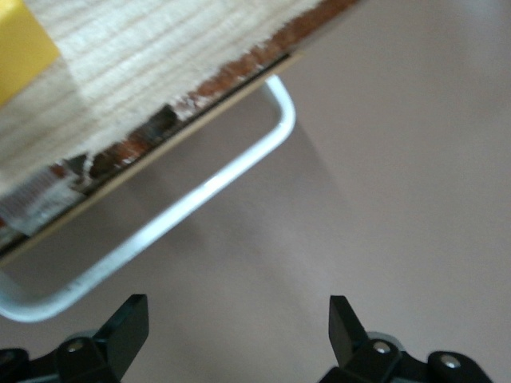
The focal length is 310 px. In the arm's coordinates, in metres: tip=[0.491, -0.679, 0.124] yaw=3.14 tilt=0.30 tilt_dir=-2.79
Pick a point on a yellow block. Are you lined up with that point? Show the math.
Yellow block: pixel (20, 45)
Going straight down, the gripper lands at: (208, 262)
Error right in the picture: about -0.100 m
Error up in the picture: about 0.133 m
Picture right, in the arm's axes = (cos(yaw), sin(yaw)) = (cos(3.14), sin(3.14)) = (-1.000, 0.002)
Picture up, in the arm's axes = (-sin(yaw), cos(yaw)) = (-0.002, -1.000)
Move = error right * picture right + error up * picture up = -0.100 * (-1.000, 0.002) + 0.133 * (-0.002, -1.000) = (0.100, -0.133) m
Target = tip + move = (0.491, -0.679) + (0.100, -0.133) = (0.591, -0.812) m
Length of the move = sqrt(0.100^2 + (-0.133)^2) = 0.166 m
Lined up (within 0.02 m)? 0.166 >= 0.02, so no
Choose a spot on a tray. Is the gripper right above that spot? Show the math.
Tray: pixel (144, 64)
Going straight down, the gripper lands at: (208, 262)
Error right in the picture: about -0.047 m
Error up in the picture: about 0.137 m
Picture right, in the arm's axes = (cos(yaw), sin(yaw)) = (cos(3.14), sin(3.14)) = (-1.000, 0.002)
Picture up, in the arm's axes = (-sin(yaw), cos(yaw)) = (-0.002, -1.000)
Move = error right * picture right + error up * picture up = -0.047 * (-1.000, 0.002) + 0.137 * (-0.002, -1.000) = (0.047, -0.137) m
Target = tip + move = (0.491, -0.679) + (0.047, -0.137) = (0.538, -0.816) m
Length of the move = sqrt(0.047^2 + (-0.137)^2) = 0.145 m
Lined up (within 0.02 m)? 0.145 >= 0.02, so no
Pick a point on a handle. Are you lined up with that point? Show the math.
Handle: pixel (200, 199)
Going straight down, the gripper lands at: (208, 262)
Error right in the picture: about -0.007 m
Error up in the picture: about 0.060 m
Picture right, in the arm's axes = (cos(yaw), sin(yaw)) = (cos(3.14), sin(3.14)) = (-1.000, 0.002)
Picture up, in the arm's axes = (-sin(yaw), cos(yaw)) = (-0.002, -1.000)
Move = error right * picture right + error up * picture up = -0.007 * (-1.000, 0.002) + 0.060 * (-0.002, -1.000) = (0.007, -0.060) m
Target = tip + move = (0.491, -0.679) + (0.007, -0.060) = (0.498, -0.739) m
Length of the move = sqrt(0.007^2 + (-0.060)^2) = 0.060 m
Lined up (within 0.02 m)? 0.060 >= 0.02, so no
